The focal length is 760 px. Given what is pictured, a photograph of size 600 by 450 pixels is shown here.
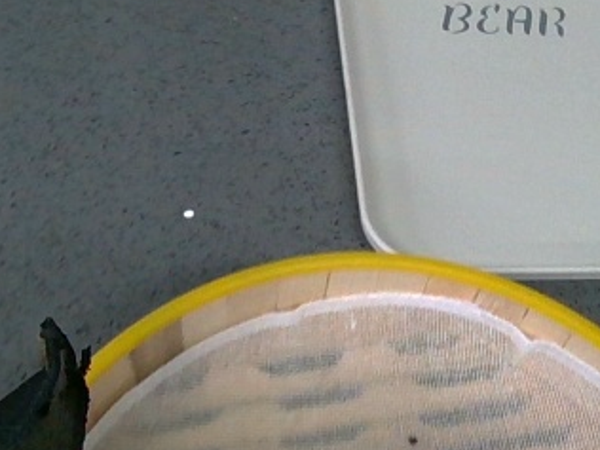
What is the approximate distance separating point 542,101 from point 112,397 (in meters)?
0.29

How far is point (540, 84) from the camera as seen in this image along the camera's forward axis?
1.392ft

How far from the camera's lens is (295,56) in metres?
0.42

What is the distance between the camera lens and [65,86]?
39.7 cm

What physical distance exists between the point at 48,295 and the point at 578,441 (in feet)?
0.69

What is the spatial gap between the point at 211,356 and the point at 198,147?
14.1 centimetres

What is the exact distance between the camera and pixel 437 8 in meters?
0.47

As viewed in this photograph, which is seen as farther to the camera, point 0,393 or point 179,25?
point 179,25

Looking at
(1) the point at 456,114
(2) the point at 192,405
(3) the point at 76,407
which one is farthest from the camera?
(1) the point at 456,114

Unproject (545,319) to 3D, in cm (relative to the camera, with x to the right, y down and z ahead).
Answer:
(8.1, 3.1, 24.8)

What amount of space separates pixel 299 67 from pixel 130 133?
101mm

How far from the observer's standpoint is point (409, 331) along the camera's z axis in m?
0.27

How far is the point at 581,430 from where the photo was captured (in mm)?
250

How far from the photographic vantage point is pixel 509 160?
38.0 cm

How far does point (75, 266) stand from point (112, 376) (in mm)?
104

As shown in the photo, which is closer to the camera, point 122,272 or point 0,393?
point 0,393

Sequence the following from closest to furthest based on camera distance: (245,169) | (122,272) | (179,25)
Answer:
(122,272) < (245,169) < (179,25)

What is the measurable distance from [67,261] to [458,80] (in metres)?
0.23

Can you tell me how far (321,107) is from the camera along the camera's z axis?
39.4 centimetres

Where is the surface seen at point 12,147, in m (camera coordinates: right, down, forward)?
(-0.137, -0.037, 0.366)

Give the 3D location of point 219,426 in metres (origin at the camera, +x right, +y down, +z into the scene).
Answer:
(-0.026, 0.066, 0.249)

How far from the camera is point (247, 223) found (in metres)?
0.34

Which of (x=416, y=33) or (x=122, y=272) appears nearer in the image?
(x=122, y=272)
